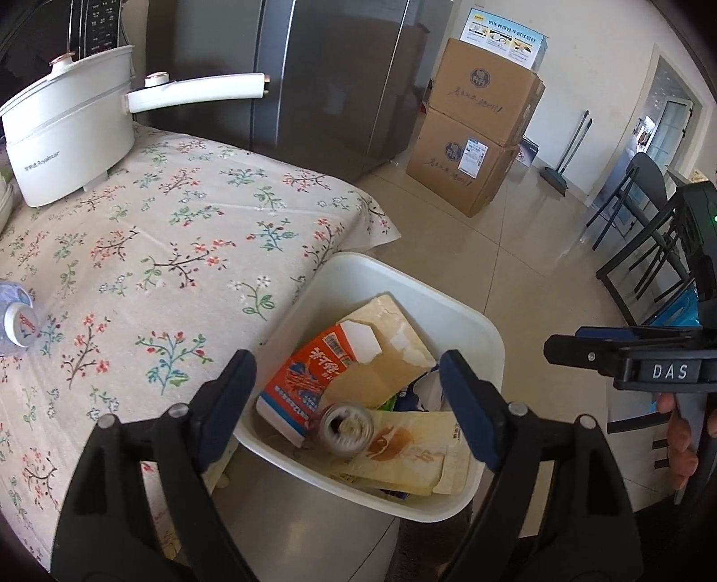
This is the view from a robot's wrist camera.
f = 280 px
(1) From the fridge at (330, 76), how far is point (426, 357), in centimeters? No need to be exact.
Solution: Approx. 52 centimeters
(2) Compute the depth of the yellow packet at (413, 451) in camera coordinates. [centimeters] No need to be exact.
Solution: Approx. 23 centimeters
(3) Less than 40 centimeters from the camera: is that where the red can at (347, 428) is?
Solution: Yes
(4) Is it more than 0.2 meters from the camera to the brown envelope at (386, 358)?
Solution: Yes
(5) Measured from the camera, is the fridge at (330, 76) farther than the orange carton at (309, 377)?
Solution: Yes
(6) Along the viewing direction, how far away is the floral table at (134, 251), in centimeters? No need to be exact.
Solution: Approx. 18 centimeters
